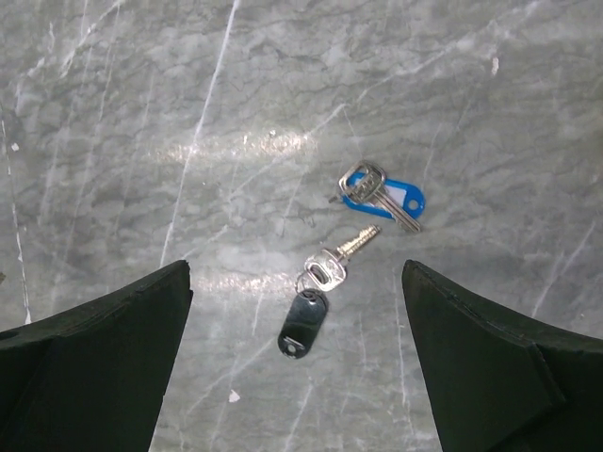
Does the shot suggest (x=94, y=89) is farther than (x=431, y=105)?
Yes

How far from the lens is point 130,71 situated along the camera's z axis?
24.5 cm

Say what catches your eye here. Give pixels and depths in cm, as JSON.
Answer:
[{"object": "blue-tagged key", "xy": [382, 195], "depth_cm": 21.7}, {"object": "black-tagged key", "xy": [325, 270], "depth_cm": 23.1}]

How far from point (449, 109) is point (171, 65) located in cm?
17.5

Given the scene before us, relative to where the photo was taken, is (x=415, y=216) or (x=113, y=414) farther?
(x=415, y=216)

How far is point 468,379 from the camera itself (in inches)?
3.54

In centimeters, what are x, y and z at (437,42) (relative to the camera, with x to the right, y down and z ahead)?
(7.1, -10.0, 20.2)

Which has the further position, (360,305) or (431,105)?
(360,305)

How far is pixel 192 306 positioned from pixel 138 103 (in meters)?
0.14

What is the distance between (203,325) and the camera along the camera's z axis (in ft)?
0.84

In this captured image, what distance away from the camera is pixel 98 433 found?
0.282 ft

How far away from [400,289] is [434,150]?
0.08 meters

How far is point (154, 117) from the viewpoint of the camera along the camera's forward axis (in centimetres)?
24.5

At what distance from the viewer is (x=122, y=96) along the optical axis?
0.25 meters

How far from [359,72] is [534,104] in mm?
96

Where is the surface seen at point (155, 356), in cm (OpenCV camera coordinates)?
(-4.8, 4.2, 11.6)

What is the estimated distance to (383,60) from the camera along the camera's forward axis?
0.686ft

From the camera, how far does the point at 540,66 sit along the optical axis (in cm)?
19.3
